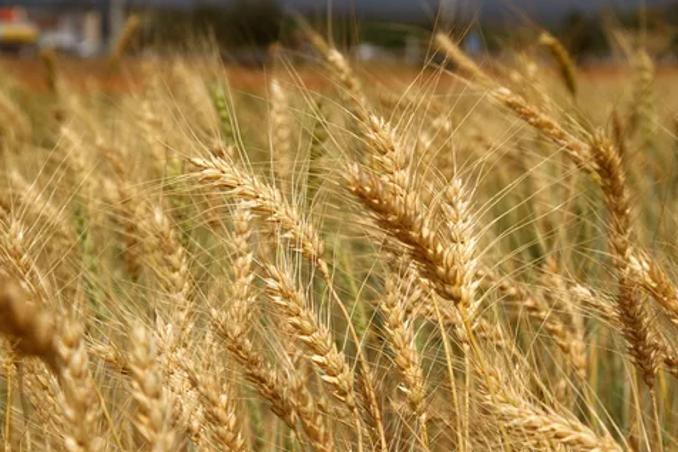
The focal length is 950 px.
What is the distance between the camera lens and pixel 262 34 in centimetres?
612

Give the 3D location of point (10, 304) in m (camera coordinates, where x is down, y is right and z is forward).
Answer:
(0.07, -0.30, 0.87)

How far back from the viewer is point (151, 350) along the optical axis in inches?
40.3

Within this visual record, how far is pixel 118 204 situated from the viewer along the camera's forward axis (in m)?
2.09

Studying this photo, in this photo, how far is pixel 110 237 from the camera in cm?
297

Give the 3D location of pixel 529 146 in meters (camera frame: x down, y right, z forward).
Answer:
(-0.30, 0.72, 3.64)

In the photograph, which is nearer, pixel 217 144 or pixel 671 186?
pixel 217 144

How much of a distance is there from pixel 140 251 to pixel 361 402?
3.15ft

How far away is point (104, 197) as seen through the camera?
2.69 meters

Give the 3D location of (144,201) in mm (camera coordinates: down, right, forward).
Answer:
(-57, -457, 2243)

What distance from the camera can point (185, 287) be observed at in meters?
1.77

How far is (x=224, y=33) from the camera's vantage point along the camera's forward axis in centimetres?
559

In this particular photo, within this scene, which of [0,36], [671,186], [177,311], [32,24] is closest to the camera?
[177,311]

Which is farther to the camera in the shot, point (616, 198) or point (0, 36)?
point (0, 36)

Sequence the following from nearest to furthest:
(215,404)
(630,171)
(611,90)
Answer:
(215,404) < (630,171) < (611,90)

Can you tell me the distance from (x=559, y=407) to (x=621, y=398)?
4.67ft

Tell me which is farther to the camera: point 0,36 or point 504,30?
point 0,36

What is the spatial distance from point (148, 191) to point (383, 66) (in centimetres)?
187

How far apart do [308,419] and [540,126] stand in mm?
891

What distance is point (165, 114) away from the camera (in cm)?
345

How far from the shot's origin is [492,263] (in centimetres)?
245

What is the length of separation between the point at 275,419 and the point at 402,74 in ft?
8.69

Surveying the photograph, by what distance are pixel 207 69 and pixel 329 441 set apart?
3.21 meters
